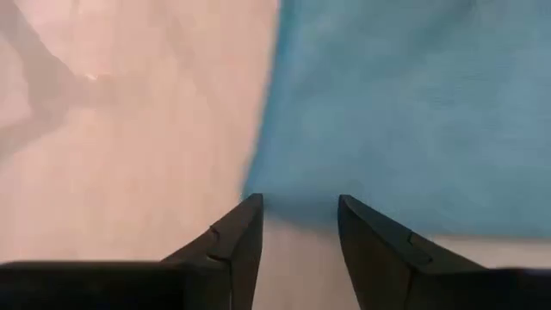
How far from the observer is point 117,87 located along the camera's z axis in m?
0.18

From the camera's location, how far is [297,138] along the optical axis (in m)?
0.15

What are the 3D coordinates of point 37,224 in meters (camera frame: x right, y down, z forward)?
(-0.132, 0.038, 0.153)

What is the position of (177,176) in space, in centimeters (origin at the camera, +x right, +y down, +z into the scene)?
(-5.3, 1.1, 15.2)

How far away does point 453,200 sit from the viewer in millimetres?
126

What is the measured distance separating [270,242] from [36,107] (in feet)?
0.58

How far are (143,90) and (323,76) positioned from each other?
112 millimetres

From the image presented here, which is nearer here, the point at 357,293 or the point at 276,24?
the point at 357,293

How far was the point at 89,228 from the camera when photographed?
5.84 inches

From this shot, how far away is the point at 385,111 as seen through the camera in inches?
5.68

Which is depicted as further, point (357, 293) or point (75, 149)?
point (75, 149)

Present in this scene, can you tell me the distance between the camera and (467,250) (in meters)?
0.12

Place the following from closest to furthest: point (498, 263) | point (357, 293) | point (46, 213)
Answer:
point (357, 293) < point (498, 263) < point (46, 213)

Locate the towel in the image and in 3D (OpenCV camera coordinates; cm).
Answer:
(396,112), at (6.2, -2.3, 14.3)

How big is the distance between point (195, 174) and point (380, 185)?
9.5 centimetres

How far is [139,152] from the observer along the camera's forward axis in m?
0.16

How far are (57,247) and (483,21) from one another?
26.2 cm

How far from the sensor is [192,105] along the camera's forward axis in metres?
0.17
